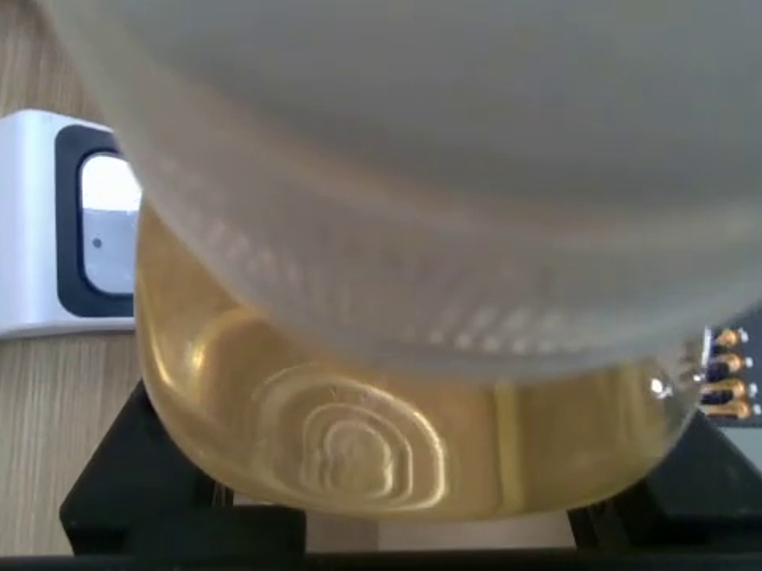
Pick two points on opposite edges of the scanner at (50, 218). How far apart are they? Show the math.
Actual span ≈ 9.3 cm
Edge pixels: (50, 113), (50, 333)
Apparent span = 333 - 113 = 220 px
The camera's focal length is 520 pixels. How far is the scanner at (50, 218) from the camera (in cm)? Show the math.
Distance = focal length * actual span / apparent span = 520 * 9.3 / 220 = 22.0 cm
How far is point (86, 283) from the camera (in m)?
0.219
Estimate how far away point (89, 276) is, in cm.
21.9
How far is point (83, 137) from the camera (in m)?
0.226
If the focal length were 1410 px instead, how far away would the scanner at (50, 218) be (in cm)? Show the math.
Distance = focal length * actual span / apparent span = 1410 * 9.3 / 220 = 59.6 cm
